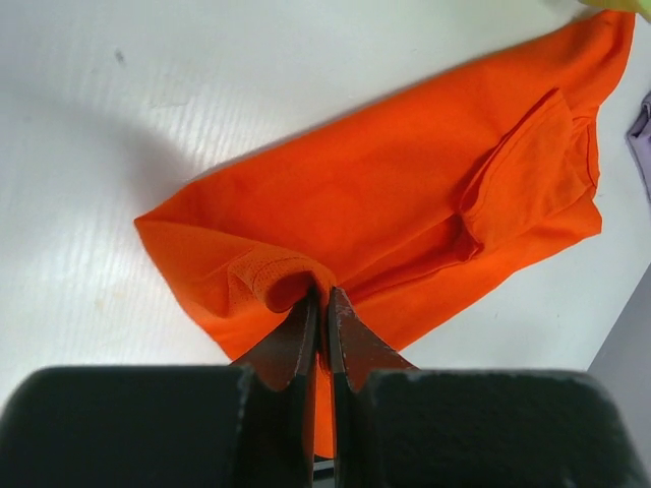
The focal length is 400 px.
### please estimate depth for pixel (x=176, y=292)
23 centimetres

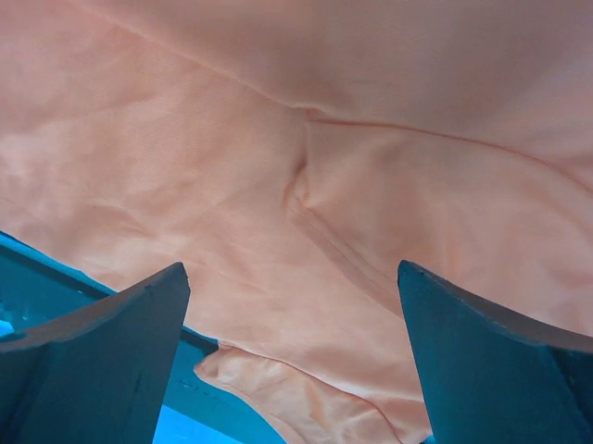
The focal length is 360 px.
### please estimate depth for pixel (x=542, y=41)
14 centimetres

